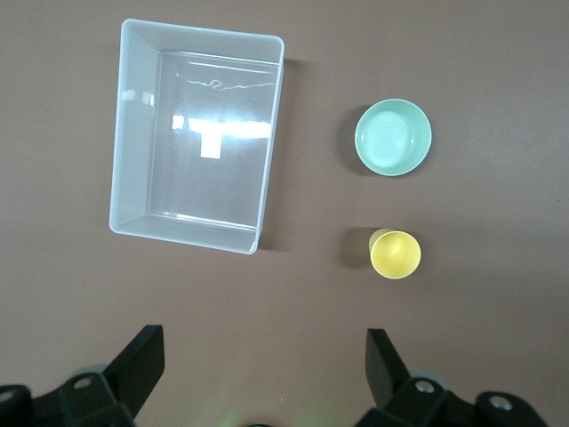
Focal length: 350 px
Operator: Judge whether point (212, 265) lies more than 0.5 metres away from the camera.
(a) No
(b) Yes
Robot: b
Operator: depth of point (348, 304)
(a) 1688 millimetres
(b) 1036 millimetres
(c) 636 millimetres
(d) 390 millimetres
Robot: c
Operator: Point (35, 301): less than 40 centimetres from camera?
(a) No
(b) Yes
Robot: a
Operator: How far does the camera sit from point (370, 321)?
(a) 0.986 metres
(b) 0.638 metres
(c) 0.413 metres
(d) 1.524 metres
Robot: b
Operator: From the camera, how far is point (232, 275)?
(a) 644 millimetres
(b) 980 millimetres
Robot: a
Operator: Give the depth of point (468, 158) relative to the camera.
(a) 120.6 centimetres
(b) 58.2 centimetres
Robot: b
